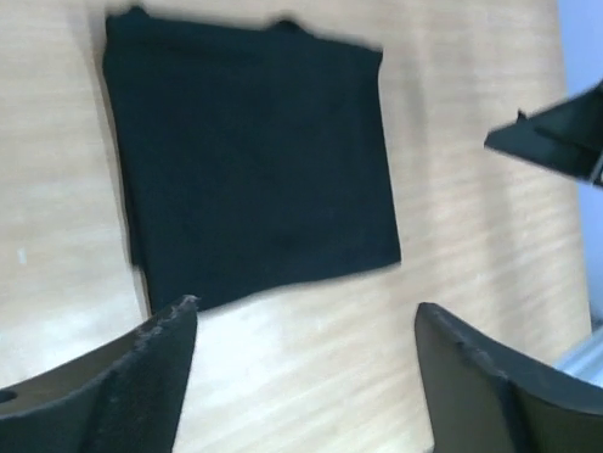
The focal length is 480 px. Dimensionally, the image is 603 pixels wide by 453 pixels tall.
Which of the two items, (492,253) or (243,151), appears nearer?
(243,151)

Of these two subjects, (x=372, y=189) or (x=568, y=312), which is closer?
(x=372, y=189)

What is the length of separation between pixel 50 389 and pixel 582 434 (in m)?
0.078

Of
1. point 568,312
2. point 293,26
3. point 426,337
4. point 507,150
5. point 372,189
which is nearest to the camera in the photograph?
point 426,337

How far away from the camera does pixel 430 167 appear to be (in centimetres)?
53.9

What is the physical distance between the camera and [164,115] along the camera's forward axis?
36.3cm

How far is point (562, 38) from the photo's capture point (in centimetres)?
71.5

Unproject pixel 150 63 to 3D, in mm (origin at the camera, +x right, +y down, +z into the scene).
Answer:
(-111, -119, 359)

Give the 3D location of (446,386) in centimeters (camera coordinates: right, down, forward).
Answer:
(3.5, 3.9, 11.2)

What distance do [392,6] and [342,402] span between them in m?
0.411

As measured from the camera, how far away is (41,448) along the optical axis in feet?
0.205

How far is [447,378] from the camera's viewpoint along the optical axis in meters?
0.111

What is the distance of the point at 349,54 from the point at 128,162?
238mm

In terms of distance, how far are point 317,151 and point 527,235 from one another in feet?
1.218

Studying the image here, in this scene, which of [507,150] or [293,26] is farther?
[293,26]

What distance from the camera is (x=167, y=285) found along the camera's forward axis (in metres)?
0.362

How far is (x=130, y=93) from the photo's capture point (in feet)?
1.148

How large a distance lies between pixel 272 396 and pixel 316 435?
6.6cm

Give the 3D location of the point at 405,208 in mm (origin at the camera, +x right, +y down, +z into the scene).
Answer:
(113, -19, 514)

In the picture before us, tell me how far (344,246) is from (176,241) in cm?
16.3

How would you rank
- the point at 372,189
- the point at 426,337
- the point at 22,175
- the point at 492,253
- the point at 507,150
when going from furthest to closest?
the point at 492,253 → the point at 372,189 → the point at 507,150 → the point at 22,175 → the point at 426,337

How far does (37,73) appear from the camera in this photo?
0.325 metres

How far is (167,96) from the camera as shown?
365 mm
